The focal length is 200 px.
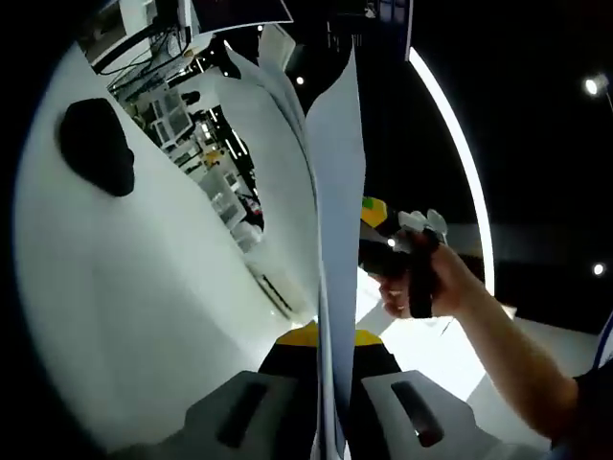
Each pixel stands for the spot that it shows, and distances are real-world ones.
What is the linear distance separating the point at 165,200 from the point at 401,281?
1.142 ft

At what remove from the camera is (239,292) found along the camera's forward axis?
0.367 m

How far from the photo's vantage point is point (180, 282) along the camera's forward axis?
15.0 centimetres

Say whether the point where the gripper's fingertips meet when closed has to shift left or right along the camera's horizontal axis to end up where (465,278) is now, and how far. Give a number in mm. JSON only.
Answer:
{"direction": "right", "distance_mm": 173}

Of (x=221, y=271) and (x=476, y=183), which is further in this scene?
(x=476, y=183)

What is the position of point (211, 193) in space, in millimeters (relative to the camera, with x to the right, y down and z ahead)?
(-655, -217, 1020)

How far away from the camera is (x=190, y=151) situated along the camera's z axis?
2807mm

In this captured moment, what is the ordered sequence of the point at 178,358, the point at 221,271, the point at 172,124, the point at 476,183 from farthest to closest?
1. the point at 172,124
2. the point at 476,183
3. the point at 221,271
4. the point at 178,358

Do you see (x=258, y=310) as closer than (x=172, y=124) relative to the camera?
Yes

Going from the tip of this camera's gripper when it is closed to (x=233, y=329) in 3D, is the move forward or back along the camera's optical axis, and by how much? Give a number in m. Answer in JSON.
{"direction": "forward", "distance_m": 0.073}

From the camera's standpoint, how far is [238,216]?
42.54 inches

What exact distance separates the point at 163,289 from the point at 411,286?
0.826ft

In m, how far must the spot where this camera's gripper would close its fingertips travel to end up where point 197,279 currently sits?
0.164

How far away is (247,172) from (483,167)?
3311 mm

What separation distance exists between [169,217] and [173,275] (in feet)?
0.384

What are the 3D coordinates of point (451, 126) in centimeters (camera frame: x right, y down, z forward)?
(107.4, -87.7, 129.4)

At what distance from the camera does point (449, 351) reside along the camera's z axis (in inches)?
74.51

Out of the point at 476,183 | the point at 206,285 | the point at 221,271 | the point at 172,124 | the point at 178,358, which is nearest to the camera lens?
the point at 178,358

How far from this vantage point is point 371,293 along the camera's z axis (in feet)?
12.585

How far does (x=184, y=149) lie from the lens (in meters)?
2.535

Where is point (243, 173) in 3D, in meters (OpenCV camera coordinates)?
(-1.346, -0.943, 3.079)

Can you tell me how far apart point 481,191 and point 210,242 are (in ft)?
6.453

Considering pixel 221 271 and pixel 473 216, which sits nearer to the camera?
pixel 221 271

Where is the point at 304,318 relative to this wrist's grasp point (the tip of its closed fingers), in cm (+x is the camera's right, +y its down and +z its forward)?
(-9.7, 37.6, 78.8)

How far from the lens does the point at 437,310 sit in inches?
8.24

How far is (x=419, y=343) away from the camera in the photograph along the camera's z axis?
229.9cm

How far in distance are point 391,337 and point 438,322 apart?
0.758 meters
